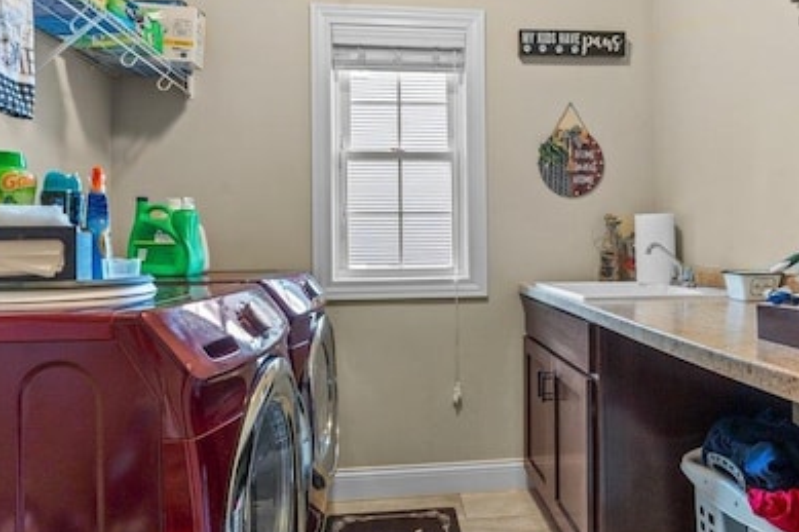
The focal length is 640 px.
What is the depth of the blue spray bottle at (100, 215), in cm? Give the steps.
Opposite edges: (96, 165), (99, 278)
True span ≈ 27.0 cm
Span in pixels = √((99 − 96)² + (278 − 165)²) = 113 px
Distance = focal length × true span ÷ span in pixels = 640 × 27.0 ÷ 113 = 152.9 cm
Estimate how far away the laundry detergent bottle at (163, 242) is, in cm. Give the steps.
Opposite edges: (127, 242), (207, 242)
True span ≈ 25.4 cm
Span in pixels = 207 − 127 = 80 px
Distance = focal length × true span ÷ span in pixels = 640 × 25.4 ÷ 80 = 203.2 cm
